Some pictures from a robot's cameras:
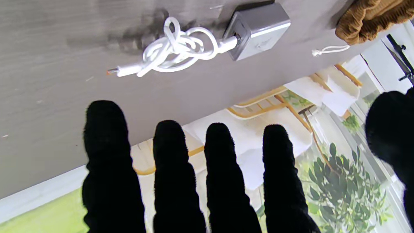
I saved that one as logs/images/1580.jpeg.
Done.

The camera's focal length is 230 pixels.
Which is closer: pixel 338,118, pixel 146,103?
Pixel 146,103
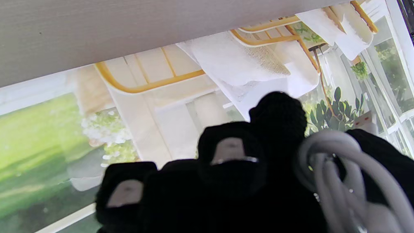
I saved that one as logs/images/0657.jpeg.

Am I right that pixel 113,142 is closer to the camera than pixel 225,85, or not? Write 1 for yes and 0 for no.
1
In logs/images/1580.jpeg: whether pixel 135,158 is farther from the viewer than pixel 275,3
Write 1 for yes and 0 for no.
1
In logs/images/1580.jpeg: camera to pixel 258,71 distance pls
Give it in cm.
41.8 centimeters
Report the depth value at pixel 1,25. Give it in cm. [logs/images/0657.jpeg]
20.8 centimeters
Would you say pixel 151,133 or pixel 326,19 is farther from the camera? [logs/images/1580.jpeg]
Pixel 151,133
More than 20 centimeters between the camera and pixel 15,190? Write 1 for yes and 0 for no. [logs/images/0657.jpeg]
1
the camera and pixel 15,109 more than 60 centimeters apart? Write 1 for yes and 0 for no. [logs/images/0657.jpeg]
0
